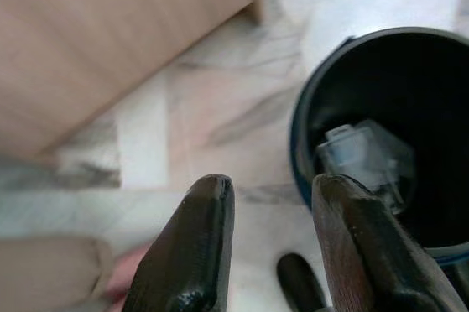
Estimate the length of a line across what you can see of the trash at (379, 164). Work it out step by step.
Physical size: about 19.4 cm
Opposite edges: (327, 133), (415, 186)
Size in pixels = sqrt((415 - 327)^2 + (186 - 133)^2) = 103 px
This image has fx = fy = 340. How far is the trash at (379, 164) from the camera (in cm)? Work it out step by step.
Distance = focal length * physical size / size in pixels = 340 * 19.4 / 103 = 64.0 cm
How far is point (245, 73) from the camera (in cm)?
77.4
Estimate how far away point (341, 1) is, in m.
0.790
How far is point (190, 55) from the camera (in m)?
0.799
